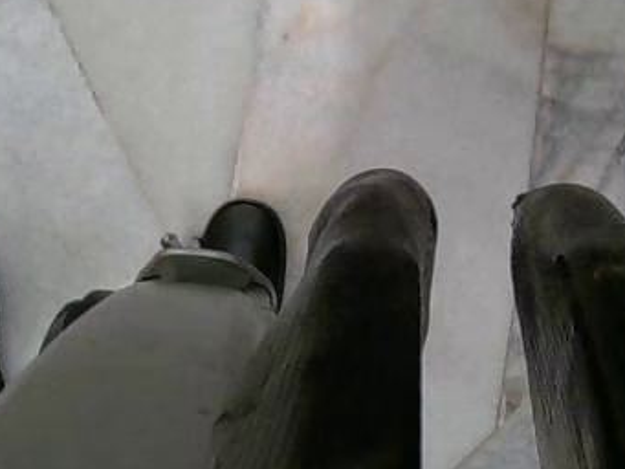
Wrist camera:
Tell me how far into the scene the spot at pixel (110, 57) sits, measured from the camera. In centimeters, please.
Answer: Approximately 63.3cm.
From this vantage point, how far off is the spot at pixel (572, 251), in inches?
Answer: Approximately 2.9in.
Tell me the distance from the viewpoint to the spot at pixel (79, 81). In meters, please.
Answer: Approximately 0.638m.
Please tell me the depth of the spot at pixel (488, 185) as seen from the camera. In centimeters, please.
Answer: Approximately 63.1cm.
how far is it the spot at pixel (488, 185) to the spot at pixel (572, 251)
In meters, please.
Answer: Approximately 0.574m.
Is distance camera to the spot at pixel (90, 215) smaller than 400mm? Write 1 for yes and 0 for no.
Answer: 0
